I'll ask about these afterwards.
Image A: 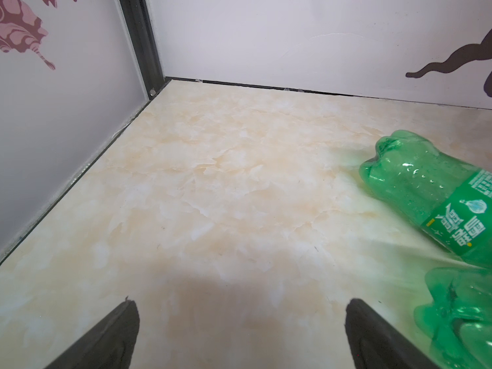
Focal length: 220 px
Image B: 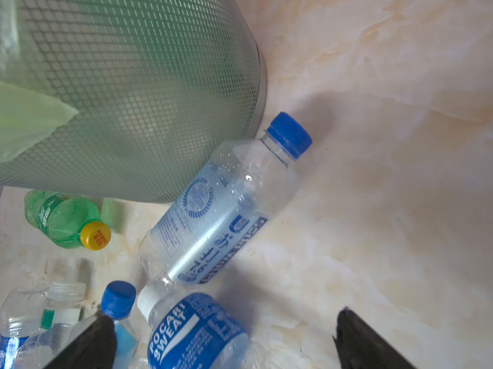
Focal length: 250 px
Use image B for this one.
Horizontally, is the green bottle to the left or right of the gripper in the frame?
left
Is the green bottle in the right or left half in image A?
right
